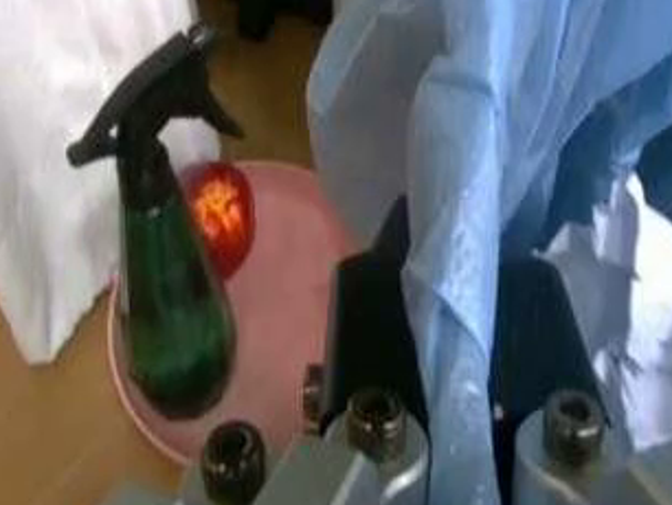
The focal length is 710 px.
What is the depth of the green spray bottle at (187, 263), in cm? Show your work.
Actual span ≈ 20.9 cm
Edges: (134, 71), (223, 390)
Span in pixels = sqrt((223 - 134)^2 + (390 - 71)^2) = 331 px
Depth = focal length * actual span / span in pixels = 710 * 20.9 / 331 = 44.8 cm
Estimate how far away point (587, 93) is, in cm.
17.3
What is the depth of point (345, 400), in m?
0.103
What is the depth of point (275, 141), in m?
0.649
